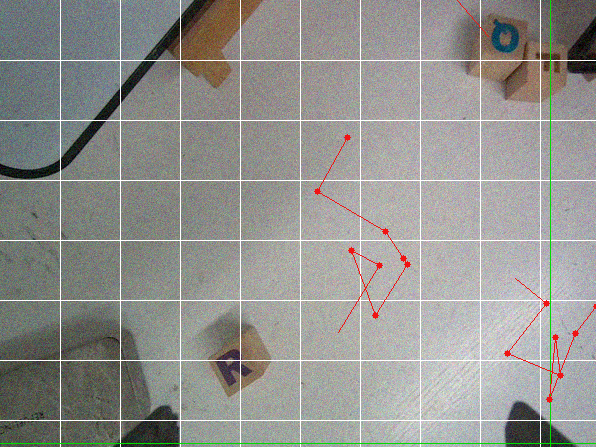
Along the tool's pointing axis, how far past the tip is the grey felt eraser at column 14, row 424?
3.2 inches
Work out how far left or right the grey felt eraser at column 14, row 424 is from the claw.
8.7 inches left
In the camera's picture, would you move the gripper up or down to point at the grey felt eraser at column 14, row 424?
down
